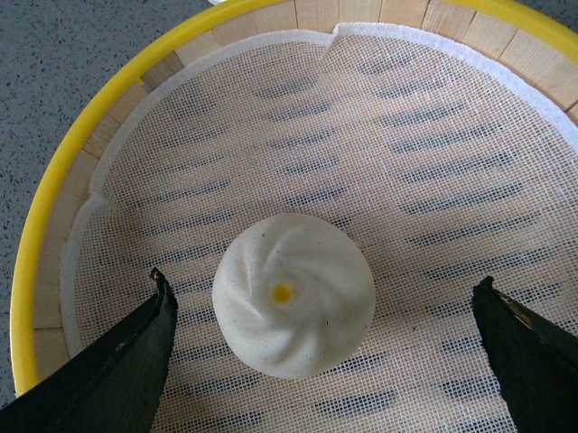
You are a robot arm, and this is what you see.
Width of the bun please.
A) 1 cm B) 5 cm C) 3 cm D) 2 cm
B)
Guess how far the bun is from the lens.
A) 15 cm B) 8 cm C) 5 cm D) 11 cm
D)
